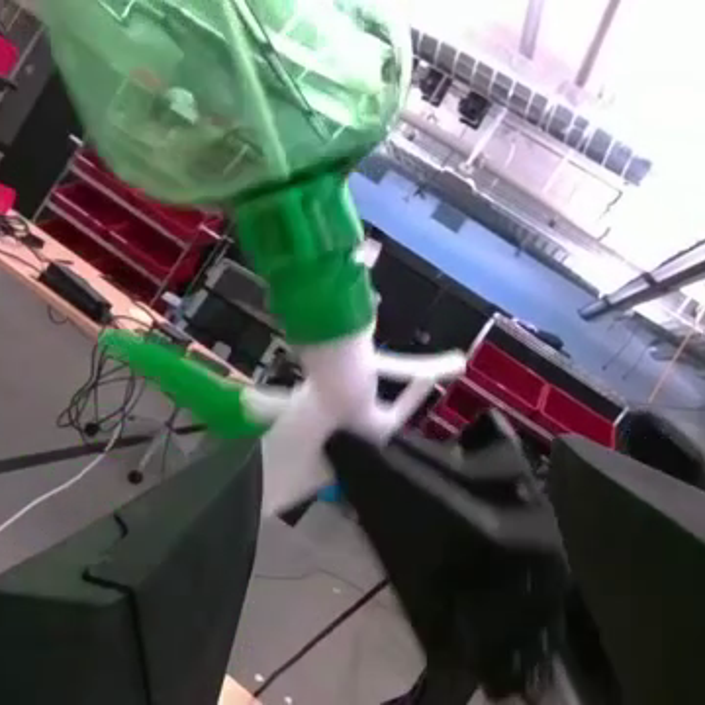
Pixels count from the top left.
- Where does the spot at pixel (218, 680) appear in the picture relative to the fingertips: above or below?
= below
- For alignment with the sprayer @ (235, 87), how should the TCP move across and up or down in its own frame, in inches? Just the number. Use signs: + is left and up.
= +1.5, +2.5
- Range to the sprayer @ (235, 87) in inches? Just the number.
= 5.8
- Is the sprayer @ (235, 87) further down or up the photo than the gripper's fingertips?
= up
